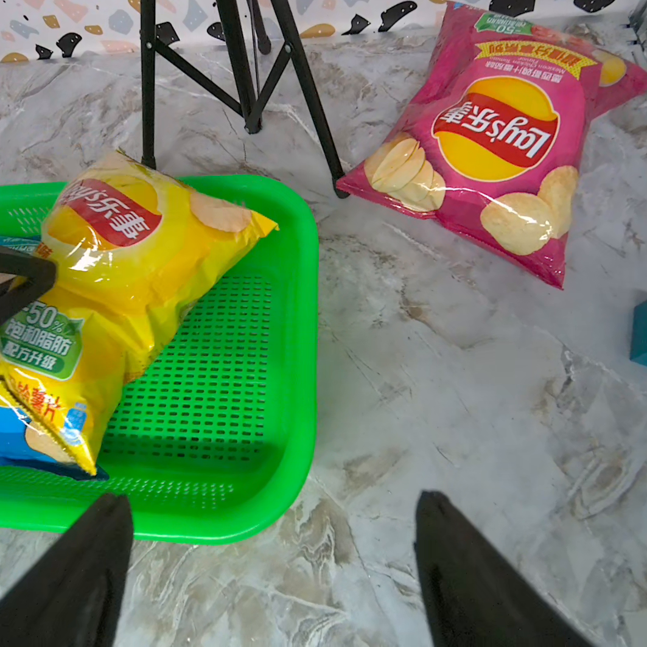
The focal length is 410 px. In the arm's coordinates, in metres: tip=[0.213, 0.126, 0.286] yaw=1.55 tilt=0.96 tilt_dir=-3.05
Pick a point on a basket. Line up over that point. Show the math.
Basket: at (304, 347)
Going straight down, the gripper lands at: (327, 513)
Error right in the picture ≈ -0.007 m
Error up in the picture ≈ 0.098 m
Picture right, in the arm's axes = (cos(yaw), sin(yaw)) = (cos(1.55), sin(1.55)) = (0.021, 1.000)
Picture up, in the arm's axes = (-sin(yaw), cos(yaw)) = (-1.000, 0.021)
Move = error right × picture right + error up × picture up = -0.007 × (0.021, 1.000) + 0.098 × (-1.000, 0.021) = (-0.098, -0.005) m
New position = tip + move = (0.213, 0.126) + (-0.098, -0.005) = (0.115, 0.121) m
Distance to move = √((-0.098)² + (-0.005)²) = 0.098 m
Lined up before the move (within 0.02 m)? 0.098 ≥ 0.02, so no
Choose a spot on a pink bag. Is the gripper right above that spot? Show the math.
Pink bag: at (492, 149)
Going straight down, the gripper lands at: (327, 513)
Error right in the picture ≈ 0.162 m
Error up in the picture ≈ 0.263 m
Picture right, in the arm's axes = (cos(yaw), sin(yaw)) = (cos(1.55), sin(1.55)) = (0.021, 1.000)
Picture up, in the arm's axes = (-sin(yaw), cos(yaw)) = (-1.000, 0.021)
Move = error right × picture right + error up × picture up = 0.162 × (0.021, 1.000) + 0.263 × (-1.000, 0.021) = (-0.260, 0.168) m
New position = tip + move = (0.213, 0.126) + (-0.260, 0.168) = (-0.047, 0.294) m
Distance to move = √((-0.260)² + 0.168²) = 0.310 m
Lined up (within 0.02 m)? 0.310 ≥ 0.02, so no
